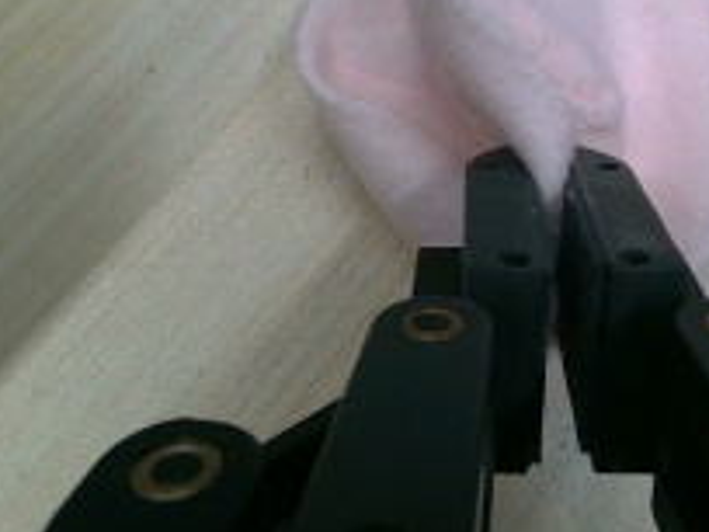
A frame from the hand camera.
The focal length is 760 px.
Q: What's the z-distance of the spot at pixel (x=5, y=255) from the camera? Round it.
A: Looks like 12 cm.
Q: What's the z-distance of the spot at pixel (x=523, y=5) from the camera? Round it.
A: Looks like 11 cm.
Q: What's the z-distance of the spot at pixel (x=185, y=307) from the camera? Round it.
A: Looks like 12 cm.
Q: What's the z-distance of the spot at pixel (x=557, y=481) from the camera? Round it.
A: Looks like 11 cm.
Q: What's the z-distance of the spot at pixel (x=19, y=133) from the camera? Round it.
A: Looks like 12 cm.
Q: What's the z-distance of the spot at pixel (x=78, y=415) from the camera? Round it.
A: Looks like 12 cm.
